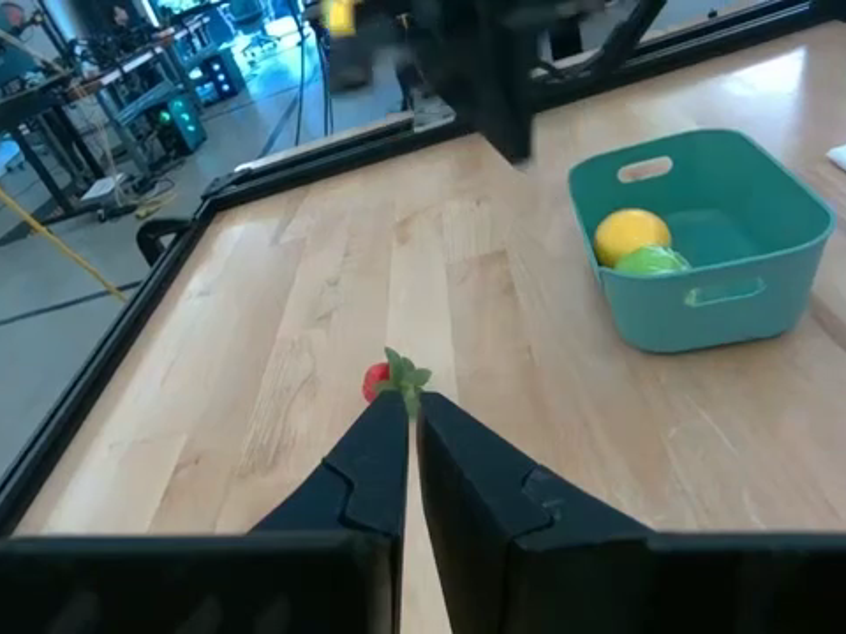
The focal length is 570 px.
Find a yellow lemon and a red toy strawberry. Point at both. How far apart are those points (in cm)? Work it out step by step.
Yellow lemon: pixel (633, 229), depth ≈ 33.4 cm
Red toy strawberry: pixel (395, 375), depth ≈ 33.0 cm
Offset in the image plane ≈ 16.4 cm
Depth offset = 33.4 - 33.0 = 0.4 cm
Distance = √(offset in the image plane² + depth offset²) = √(16.4² + 0.4²) = 16.4 cm
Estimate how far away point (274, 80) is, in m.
5.147
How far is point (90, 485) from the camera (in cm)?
38.4
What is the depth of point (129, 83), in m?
4.436
